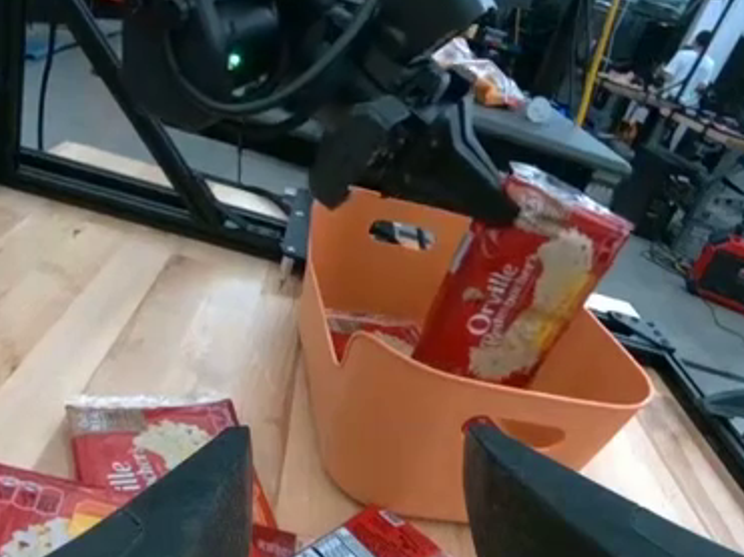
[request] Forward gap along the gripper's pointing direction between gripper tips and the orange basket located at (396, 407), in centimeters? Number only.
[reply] 21.9
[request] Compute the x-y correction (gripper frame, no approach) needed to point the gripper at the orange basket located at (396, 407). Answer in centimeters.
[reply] right 3.8, then down 10.2
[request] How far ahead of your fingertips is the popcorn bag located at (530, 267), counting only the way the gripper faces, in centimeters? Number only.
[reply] 26.9
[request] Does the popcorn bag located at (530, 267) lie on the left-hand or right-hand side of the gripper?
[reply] right
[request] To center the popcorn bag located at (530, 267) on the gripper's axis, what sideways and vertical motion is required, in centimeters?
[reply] right 11.9, then down 3.8
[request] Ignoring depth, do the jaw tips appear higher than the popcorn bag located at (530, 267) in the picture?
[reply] no
